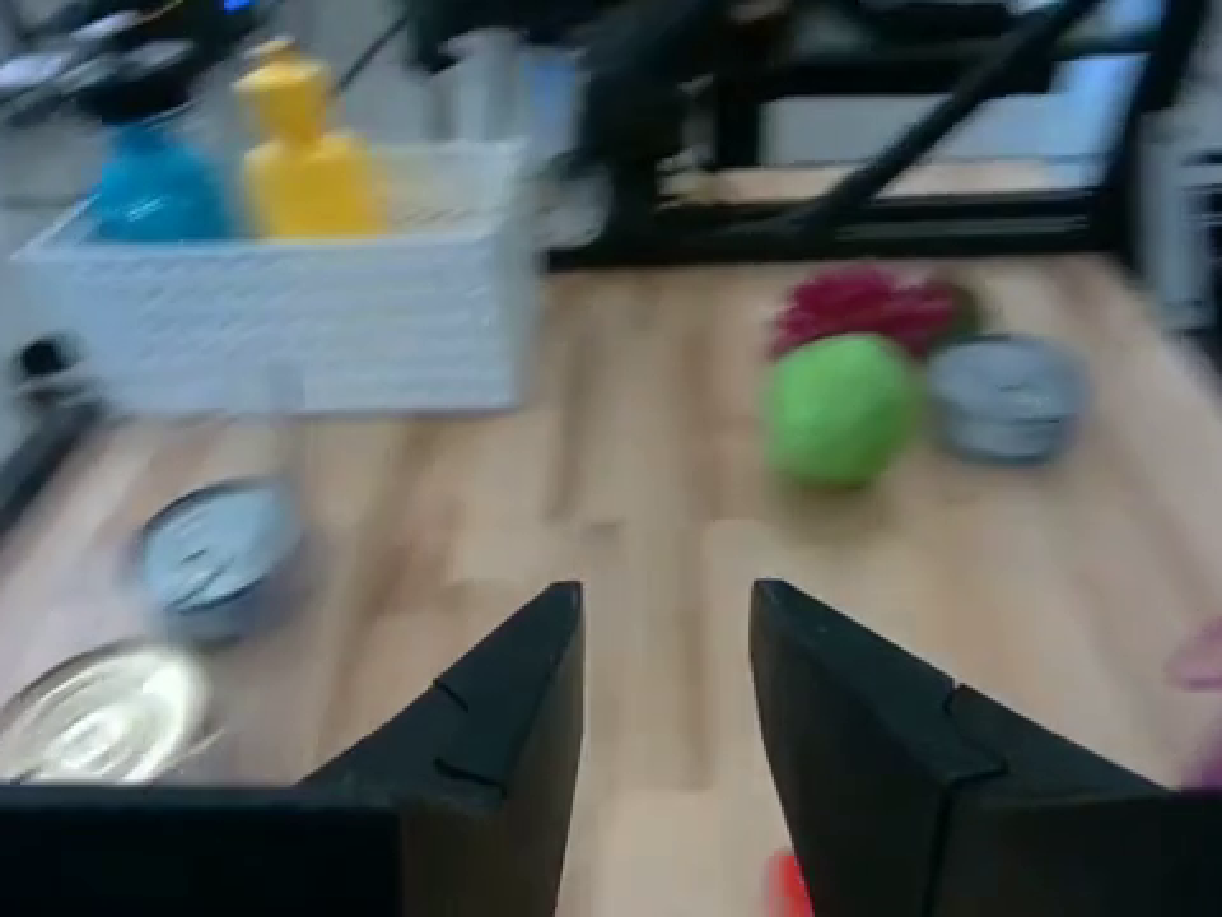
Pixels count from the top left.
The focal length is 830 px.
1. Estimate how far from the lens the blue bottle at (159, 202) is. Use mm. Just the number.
514
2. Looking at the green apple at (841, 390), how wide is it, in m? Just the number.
0.076
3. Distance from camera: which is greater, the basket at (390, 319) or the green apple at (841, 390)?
basket
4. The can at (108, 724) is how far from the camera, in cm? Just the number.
32.6
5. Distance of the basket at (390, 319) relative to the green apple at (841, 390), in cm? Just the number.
26.1
